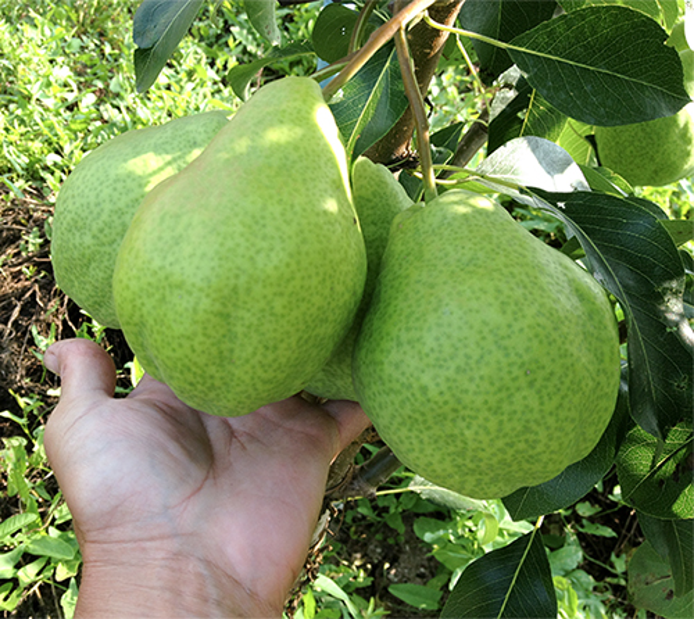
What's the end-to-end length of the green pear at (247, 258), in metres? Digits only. 0.121
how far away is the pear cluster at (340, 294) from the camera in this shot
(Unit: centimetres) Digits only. 35.0
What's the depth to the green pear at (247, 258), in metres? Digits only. 0.328
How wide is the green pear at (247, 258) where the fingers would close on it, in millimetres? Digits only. 83
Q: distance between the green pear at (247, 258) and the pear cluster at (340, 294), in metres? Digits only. 0.040
